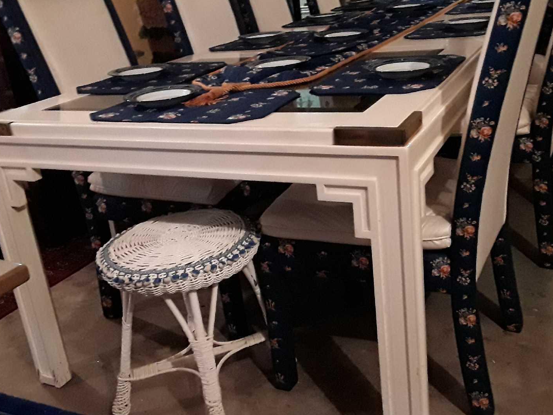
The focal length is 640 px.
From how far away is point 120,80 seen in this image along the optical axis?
1617 mm

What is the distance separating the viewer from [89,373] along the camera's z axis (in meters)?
1.66

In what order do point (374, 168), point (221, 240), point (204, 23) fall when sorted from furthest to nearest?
1. point (204, 23)
2. point (221, 240)
3. point (374, 168)

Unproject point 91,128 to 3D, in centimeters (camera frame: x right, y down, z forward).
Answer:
(-35, -15, 124)

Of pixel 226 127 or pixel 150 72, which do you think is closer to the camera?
pixel 226 127

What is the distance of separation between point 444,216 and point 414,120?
0.87ft

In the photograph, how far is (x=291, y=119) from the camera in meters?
1.10

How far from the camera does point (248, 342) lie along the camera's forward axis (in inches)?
57.3

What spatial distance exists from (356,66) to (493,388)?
2.63 ft

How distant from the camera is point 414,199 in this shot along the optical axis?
100 cm

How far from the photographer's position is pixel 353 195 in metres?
1.03

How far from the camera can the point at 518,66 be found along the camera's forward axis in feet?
3.65

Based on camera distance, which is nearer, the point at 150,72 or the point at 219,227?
the point at 219,227

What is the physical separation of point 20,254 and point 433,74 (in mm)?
998

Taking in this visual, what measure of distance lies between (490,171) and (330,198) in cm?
34

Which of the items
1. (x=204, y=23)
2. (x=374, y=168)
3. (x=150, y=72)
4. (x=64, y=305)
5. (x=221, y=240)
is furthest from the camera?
(x=204, y=23)

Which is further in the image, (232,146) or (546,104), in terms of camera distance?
(546,104)

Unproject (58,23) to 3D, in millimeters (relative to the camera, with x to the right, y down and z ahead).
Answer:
(-592, -501, 1758)

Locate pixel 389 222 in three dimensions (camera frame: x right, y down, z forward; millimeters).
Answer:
(185, 24, 1028)

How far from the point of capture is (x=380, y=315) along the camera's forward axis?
1.10 meters

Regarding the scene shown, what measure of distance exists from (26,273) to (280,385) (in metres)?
0.88

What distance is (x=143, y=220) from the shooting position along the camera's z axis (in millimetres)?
1675

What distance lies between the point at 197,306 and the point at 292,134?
0.42m
